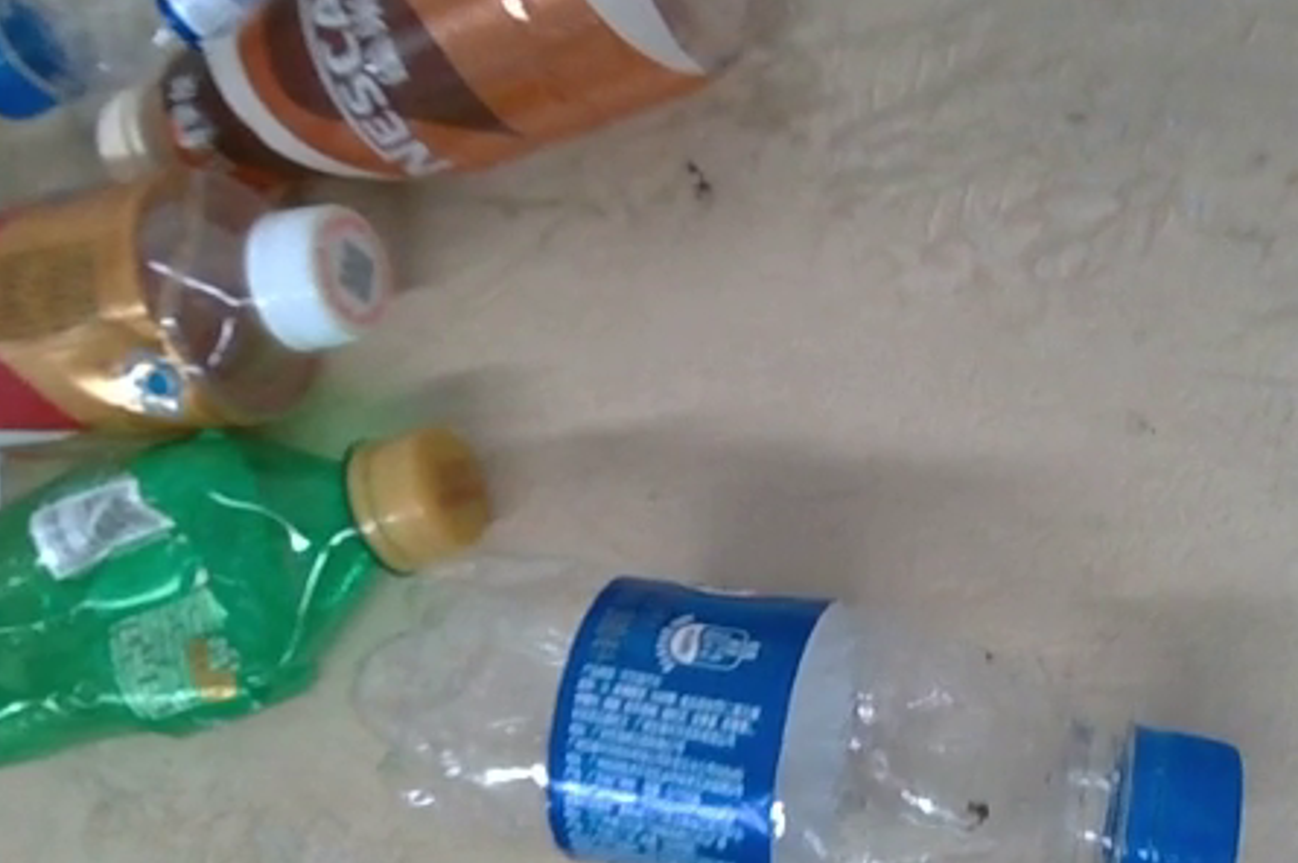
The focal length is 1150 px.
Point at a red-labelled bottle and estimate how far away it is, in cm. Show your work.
Location: (71, 336)
Endpoints: (109, 183), (128, 430)
Apparent size = √((128 − 109)² + (430 − 183)²) = 248 px
Actual size ≈ 5.4 cm
Depth = focal length × actual size / apparent size = 1150 × 5.4 / 248 = 25.0 cm
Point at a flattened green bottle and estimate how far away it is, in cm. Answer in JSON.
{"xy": [115, 613], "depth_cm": 26.6}
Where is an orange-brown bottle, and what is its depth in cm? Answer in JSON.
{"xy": [450, 16], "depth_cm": 21.3}
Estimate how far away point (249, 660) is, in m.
0.27
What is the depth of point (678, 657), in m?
0.20
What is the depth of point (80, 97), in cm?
31.1
